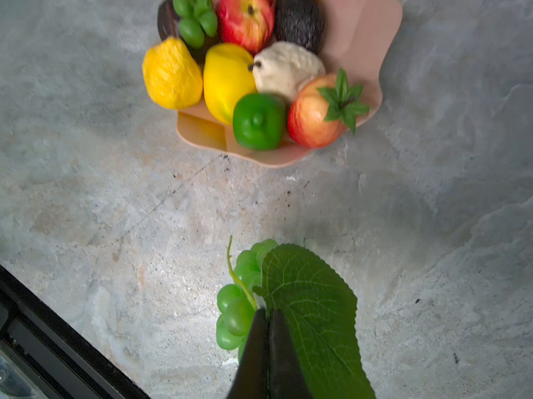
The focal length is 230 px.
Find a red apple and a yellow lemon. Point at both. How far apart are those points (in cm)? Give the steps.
Red apple: at (246, 18), depth ≈ 23.3 cm
Yellow lemon: at (170, 75), depth ≈ 20.8 cm
Gap across the image ≈ 9.3 cm
Depth gap = 23.3 - 20.8 = 2.5 cm
Distance = √(gap across the image² + depth gap²) = √(9.3² + 2.5²) = 9.6 cm
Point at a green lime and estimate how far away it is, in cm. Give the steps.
Pixel: (258, 122)
Opposite edges: (232, 120), (286, 123)
Span in the image = √((286 - 232)² + (123 - 120)²) = 54 px
Real span ≈ 4.6 cm
Depth = focal length · real span / span in the image = 230 · 4.6 / 54 = 19.6 cm
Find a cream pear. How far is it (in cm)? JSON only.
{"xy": [285, 67], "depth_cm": 20.6}
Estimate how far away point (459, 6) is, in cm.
27.9
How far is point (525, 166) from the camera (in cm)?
24.8
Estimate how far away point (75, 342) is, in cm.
28.6
